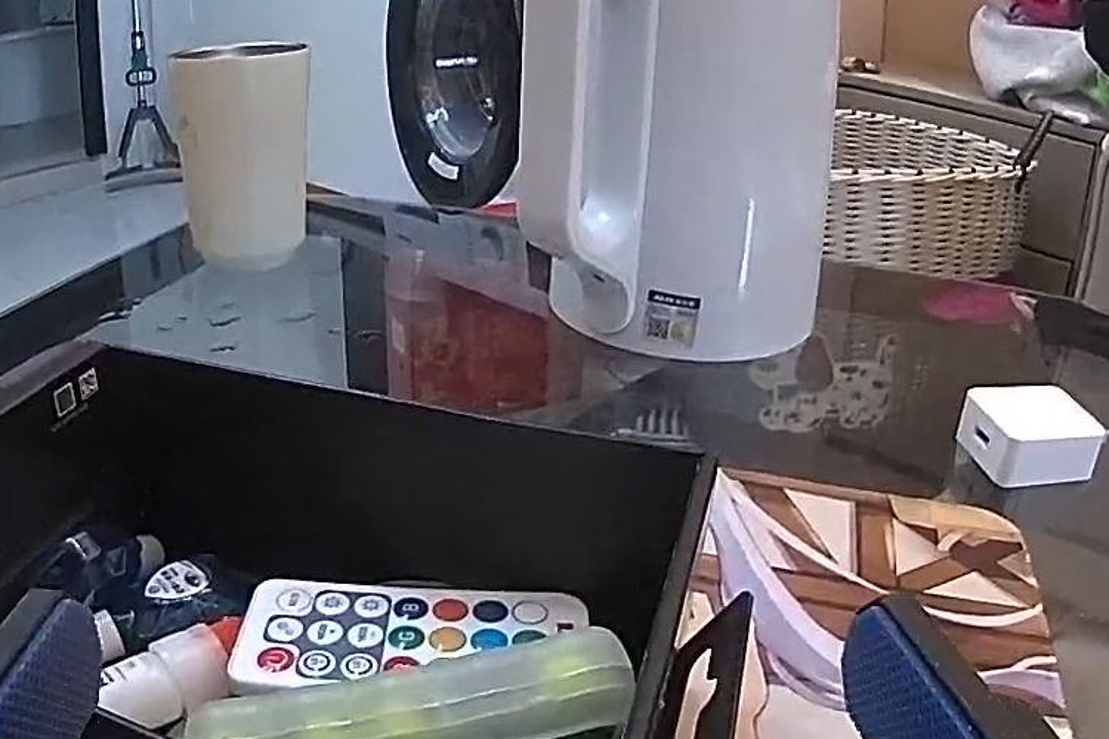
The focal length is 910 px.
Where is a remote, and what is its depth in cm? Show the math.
Pixel: (302, 630)
Endpoints: (239, 638), (582, 602)
Size in pixels = sqrt((582 - 239)^2 + (638 - 602)^2) = 345 px
Actual size ≈ 8.6 cm
Depth = focal length * actual size / size in pixels = 910 * 8.6 / 345 = 22.7 cm
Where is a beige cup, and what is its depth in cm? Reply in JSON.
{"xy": [237, 102], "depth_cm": 47.5}
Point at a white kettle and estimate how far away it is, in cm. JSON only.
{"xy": [680, 16], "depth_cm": 36.9}
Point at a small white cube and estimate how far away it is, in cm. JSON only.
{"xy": [1034, 436], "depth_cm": 31.2}
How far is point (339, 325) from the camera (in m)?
0.453
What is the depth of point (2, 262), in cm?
188.6
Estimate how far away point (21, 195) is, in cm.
235.8
